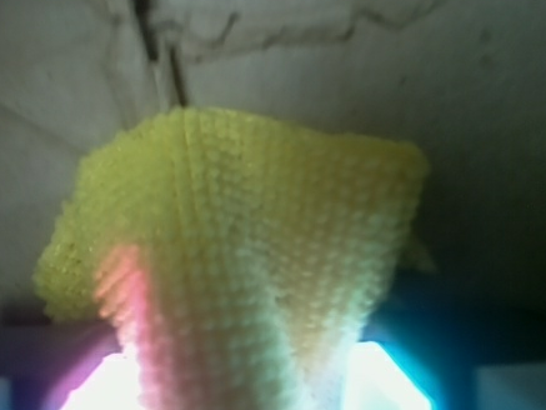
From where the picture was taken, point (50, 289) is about 6 centimeters away.
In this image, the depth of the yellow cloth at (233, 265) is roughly 6 centimeters.
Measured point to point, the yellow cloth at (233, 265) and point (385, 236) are 2 centimeters apart.
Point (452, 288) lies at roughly 7 centimeters from the camera.
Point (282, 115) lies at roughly 6 centimeters from the camera.
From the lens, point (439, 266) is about 6 centimeters away.
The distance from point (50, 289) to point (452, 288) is 6 centimeters.
